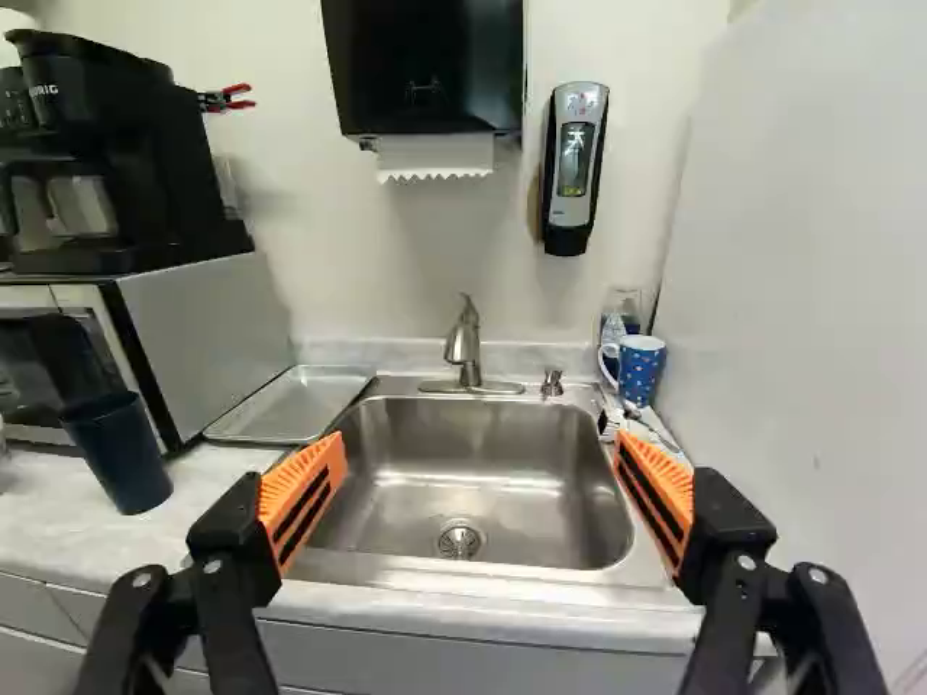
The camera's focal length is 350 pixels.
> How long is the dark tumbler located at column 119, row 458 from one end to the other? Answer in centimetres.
My estimate is 18.5 cm.
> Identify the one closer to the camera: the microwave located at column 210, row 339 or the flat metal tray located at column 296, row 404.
The microwave is closer to the camera.
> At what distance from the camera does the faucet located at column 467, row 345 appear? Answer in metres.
0.596 m from the camera.
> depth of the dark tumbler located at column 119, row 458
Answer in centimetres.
The depth is 46.5 cm.
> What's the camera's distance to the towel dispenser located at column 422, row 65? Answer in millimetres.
It's roughly 503 mm from the lens.
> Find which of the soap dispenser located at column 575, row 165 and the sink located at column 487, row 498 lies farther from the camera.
That would be the sink.
